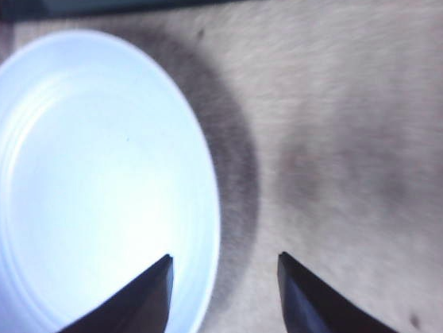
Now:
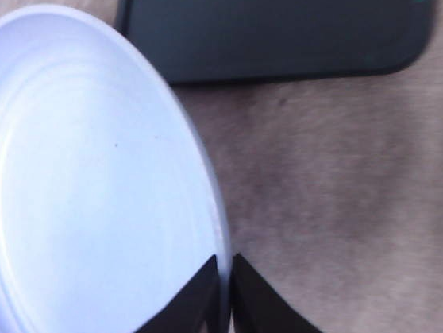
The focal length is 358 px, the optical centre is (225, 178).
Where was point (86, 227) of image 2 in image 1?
out of view
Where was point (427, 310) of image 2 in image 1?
[373, 284]
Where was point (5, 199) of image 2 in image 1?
out of view
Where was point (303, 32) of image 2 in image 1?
out of view
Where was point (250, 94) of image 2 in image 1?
[161, 25]
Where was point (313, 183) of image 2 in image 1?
[241, 137]
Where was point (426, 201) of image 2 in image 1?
[373, 155]
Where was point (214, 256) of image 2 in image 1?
on the gripper
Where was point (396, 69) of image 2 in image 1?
out of view
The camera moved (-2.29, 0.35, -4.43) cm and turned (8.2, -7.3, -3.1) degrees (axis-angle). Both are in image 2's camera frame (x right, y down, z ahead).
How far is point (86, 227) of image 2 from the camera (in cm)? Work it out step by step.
In image 1: out of view, so can't triangulate
Depth ~ 17.7 cm
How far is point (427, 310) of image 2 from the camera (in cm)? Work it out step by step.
In image 1: (373, 284)
Lens distortion: small
Corrected for the turn = (373, 284) rotated by (-8.2, 7.3, 3.1) degrees = (432, 362)
Disparity in y = 362 - 310 = 52 px
Pixels from centre = 362 - 178 = 184 px
Depth = (focal length * move down - pixels from centre * move ahead) / disparity = (358 * 0.35 - 184 * (-4.43)) / 52 = (125.3 - (-815.12)) / 52 = 940.42 / 52 = 18.1 cm
